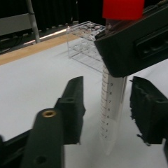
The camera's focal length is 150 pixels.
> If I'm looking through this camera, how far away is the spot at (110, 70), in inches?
3.3 inches
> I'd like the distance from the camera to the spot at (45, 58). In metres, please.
0.388 metres
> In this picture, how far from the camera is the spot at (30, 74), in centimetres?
33.6 centimetres
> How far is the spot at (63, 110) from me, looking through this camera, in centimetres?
7.7 centimetres
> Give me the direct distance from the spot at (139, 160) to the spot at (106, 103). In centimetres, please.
12.3 centimetres
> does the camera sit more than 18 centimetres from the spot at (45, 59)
yes
